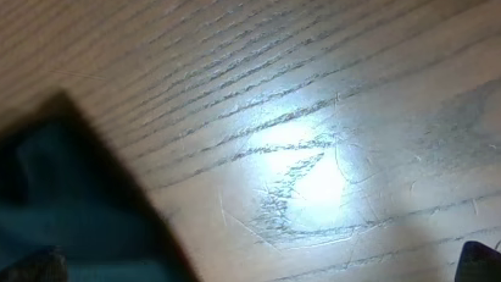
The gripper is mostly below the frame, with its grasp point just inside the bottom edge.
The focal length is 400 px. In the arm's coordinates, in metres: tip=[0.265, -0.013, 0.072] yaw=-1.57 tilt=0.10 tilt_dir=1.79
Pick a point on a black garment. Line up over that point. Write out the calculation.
Black garment: at (33, 193)
Spot straight below the gripper: (278, 126)
Error right in the picture: about -0.122 m
Error up in the picture: about -0.043 m
Picture right, in the arm's axes = (cos(yaw), sin(yaw)) = (cos(-1.57), sin(-1.57)) = (0.001, -1.000)
Picture up, in the arm's axes = (-sin(yaw), cos(yaw)) = (1.000, 0.001)
Move = error right * picture right + error up * picture up = -0.122 * (0.001, -1.000) + (-0.043) * (1.000, 0.001) = (-0.043, 0.122) m
Goal = tip + move = (0.265, -0.013) + (-0.043, 0.122) = (0.222, 0.109) m
Length of the move = sqrt((-0.043)^2 + 0.122^2) = 0.129 m
Lined up before moving (within 0.02 m)? 0.129 >= 0.02, so no
